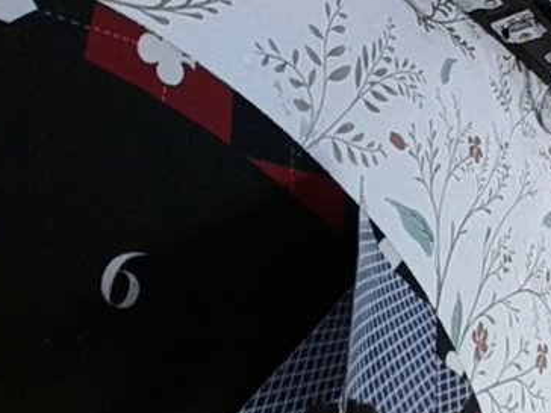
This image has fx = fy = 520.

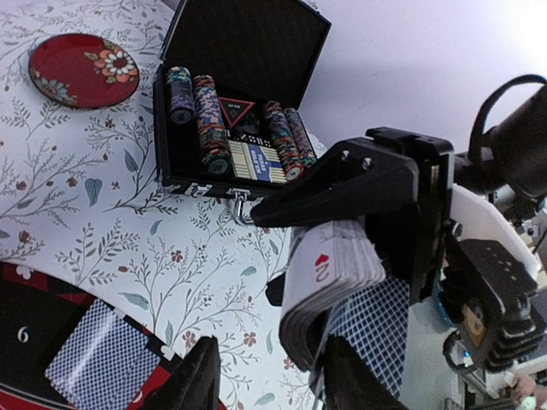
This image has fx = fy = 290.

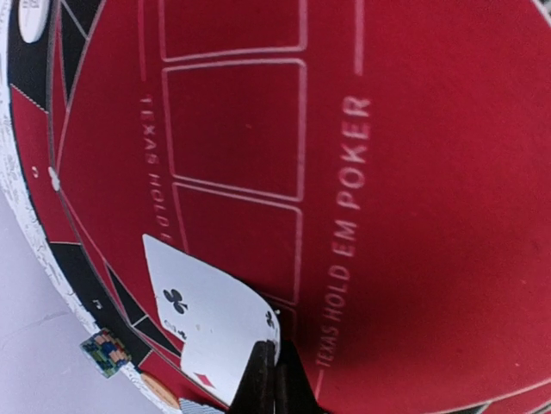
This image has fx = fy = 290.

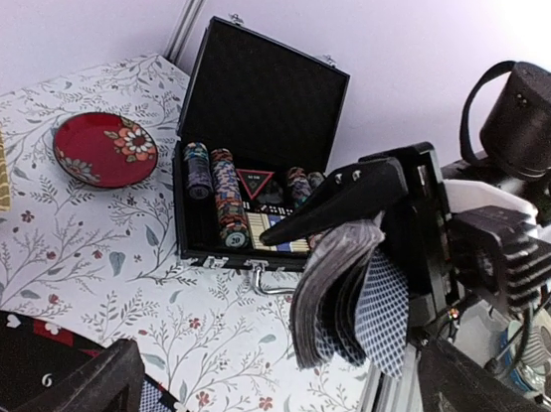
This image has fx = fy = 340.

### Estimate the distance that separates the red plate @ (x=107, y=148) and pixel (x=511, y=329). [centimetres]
91.9 cm

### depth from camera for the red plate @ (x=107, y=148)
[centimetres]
45.0 cm

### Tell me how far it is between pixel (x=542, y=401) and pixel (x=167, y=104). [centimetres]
109.9 cm

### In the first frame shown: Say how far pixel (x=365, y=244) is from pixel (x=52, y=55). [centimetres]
10.1 cm

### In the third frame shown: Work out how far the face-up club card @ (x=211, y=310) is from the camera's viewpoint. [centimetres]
10.7 cm

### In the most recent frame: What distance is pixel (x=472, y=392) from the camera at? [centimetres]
6.3 cm

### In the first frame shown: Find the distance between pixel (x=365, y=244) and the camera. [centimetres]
15.3 cm

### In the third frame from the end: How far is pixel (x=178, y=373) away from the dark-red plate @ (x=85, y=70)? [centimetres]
39.8 cm

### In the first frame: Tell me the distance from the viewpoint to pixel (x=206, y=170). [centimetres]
12.6 cm

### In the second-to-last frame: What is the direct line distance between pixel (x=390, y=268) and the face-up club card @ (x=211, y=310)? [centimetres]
7.0 cm

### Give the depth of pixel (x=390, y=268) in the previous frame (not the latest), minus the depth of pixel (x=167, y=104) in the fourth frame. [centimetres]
-53.4 cm

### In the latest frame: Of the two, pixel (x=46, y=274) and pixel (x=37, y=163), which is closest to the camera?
pixel (x=46, y=274)

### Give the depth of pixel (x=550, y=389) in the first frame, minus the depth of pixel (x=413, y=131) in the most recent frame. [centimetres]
-38.0 cm

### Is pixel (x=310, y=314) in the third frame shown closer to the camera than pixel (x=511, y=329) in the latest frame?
yes

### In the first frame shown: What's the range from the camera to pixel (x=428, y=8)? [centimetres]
21.9 cm

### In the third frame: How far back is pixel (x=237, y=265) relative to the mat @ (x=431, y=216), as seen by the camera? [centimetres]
3.6 cm

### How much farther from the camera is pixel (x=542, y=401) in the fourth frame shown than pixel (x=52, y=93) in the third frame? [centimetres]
44.0 cm

